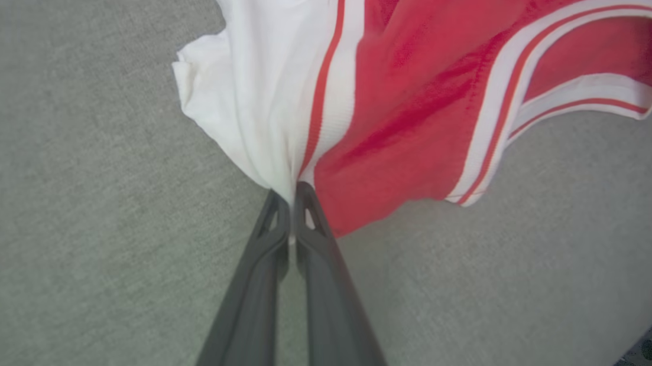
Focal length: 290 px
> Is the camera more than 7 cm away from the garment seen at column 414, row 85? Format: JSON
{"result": true}
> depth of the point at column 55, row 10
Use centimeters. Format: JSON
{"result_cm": 14.6}
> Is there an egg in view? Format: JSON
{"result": false}
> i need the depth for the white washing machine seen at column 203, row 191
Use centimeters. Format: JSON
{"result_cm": null}
